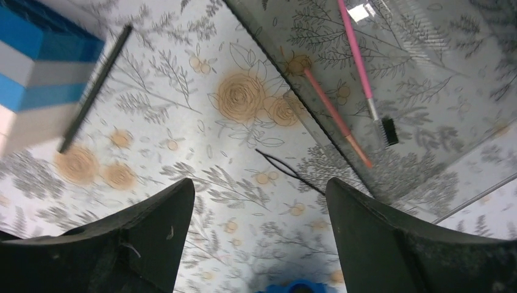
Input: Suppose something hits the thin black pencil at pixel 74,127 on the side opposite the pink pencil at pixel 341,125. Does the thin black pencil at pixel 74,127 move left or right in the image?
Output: right
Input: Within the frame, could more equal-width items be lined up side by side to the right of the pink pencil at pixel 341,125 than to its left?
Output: no
